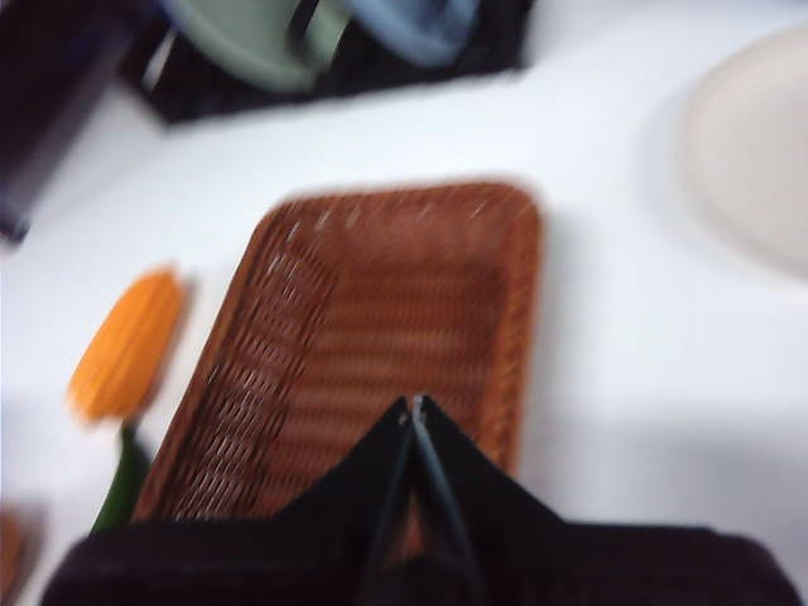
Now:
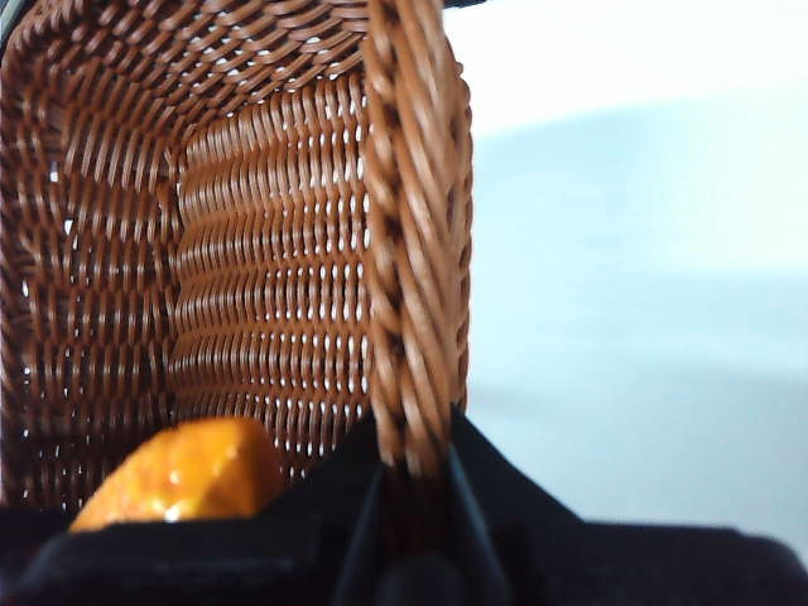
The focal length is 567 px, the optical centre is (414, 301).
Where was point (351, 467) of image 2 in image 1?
on the gripper
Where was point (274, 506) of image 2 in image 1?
on the gripper
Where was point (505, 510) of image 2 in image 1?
on the gripper
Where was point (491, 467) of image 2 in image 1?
on the gripper
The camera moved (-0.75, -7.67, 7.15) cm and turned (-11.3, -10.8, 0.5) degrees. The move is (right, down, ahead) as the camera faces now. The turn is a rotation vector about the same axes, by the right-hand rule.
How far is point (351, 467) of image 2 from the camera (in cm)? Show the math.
Same point in image 1: it moves with the camera, so can't triangulate
Depth by eye ≈ 9.5 cm
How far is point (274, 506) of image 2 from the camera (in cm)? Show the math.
Same point in image 1: it moves with the camera, so can't triangulate
Depth by eye ≈ 8.3 cm
